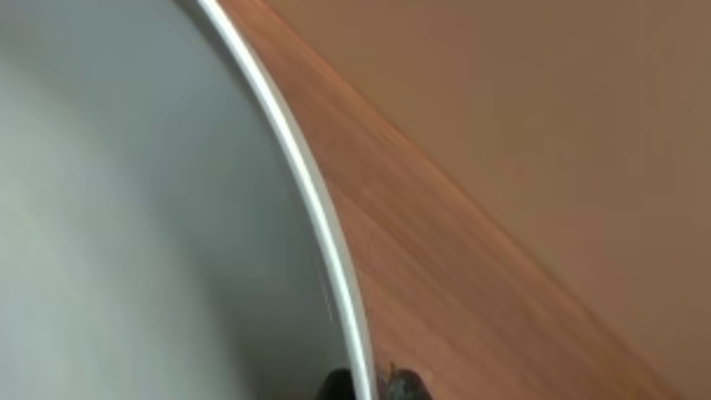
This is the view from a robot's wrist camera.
Q: I need to know: is the spot at pixel (494, 43) over 200 millimeters from the camera?
A: Yes.
Q: Find the depth of the spot at pixel (539, 258).
A: 646 millimeters.
Q: Please tell me the depth of the spot at pixel (691, 291) as seen from the camera.
A: 622 millimeters.
Q: Is the spot at pixel (522, 92) less than 700 millimeters out from the lens?
A: Yes.
